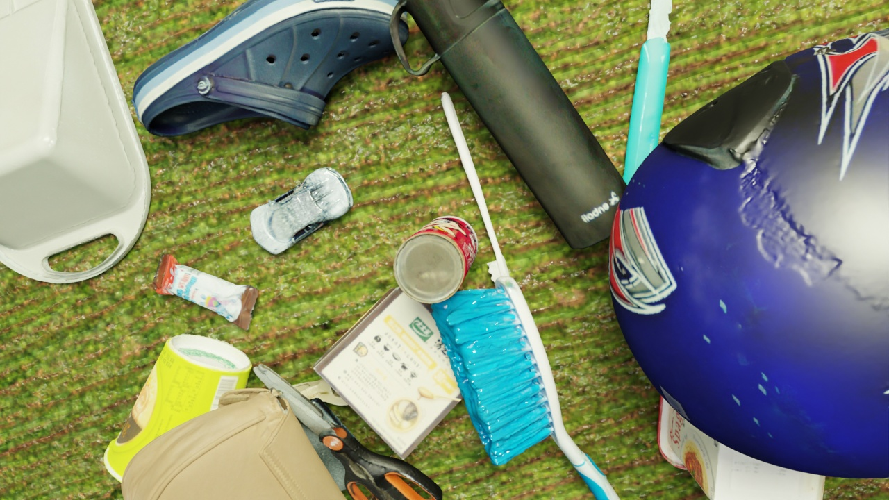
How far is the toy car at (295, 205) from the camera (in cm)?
58.9
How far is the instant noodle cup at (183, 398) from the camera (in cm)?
60.2
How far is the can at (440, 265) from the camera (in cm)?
52.4
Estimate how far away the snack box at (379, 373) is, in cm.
57.1
